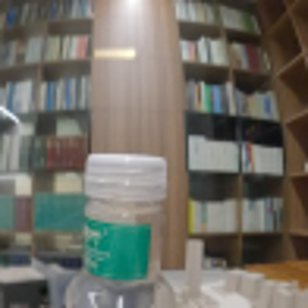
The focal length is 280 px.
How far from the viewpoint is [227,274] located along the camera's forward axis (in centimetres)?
94.1

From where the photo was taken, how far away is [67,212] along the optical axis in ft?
6.528

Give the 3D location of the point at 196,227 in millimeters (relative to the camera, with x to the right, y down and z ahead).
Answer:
(344, 568, 2102)

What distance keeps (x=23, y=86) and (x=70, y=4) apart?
995mm

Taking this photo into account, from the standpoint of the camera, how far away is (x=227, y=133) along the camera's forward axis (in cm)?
255.6

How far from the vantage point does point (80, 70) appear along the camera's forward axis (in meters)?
2.331

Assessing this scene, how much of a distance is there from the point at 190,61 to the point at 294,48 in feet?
3.997

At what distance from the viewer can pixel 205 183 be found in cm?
239.6

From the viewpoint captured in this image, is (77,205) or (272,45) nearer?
(77,205)

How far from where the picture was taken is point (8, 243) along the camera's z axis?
6.197ft

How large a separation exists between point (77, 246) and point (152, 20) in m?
2.135

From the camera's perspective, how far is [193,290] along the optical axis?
0.891 meters

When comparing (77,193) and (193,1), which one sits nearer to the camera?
(77,193)

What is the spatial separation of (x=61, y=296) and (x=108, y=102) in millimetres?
1909

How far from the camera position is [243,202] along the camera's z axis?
222.4 cm

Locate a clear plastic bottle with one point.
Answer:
(117, 299)

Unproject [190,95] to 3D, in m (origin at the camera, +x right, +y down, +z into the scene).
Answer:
(0.314, -0.504, 2.312)

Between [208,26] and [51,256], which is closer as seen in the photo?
[51,256]
